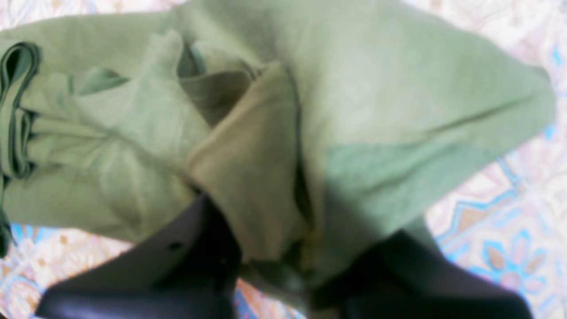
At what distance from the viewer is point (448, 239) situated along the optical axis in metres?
0.163

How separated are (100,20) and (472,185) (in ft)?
0.803

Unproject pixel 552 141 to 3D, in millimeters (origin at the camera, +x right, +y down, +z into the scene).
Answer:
(170, -12, 150)

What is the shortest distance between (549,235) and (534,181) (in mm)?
38

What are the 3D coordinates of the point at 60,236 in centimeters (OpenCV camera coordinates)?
(-17.4, 6.0, 18.8)

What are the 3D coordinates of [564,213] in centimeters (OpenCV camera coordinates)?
(18.2, 3.5, 15.4)

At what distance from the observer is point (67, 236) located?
187 mm

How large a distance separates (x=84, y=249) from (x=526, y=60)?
33.1 cm

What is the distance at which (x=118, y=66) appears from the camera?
0.437 ft

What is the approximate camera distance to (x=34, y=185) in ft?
0.466

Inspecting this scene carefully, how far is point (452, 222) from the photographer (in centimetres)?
16.2

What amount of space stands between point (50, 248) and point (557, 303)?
1.228ft

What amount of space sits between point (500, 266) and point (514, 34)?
0.149m

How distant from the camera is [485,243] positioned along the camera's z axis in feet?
0.529

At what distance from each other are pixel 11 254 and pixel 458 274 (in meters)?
0.305

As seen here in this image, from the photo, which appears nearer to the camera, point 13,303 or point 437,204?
point 437,204

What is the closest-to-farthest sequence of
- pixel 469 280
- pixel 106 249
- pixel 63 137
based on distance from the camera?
pixel 469 280
pixel 63 137
pixel 106 249

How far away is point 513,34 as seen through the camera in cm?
14.6

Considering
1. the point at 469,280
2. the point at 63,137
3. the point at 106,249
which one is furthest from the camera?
the point at 106,249

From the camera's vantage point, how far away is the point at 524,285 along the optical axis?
16.1cm

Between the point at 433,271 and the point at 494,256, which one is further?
the point at 494,256

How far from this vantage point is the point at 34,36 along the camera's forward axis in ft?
0.432
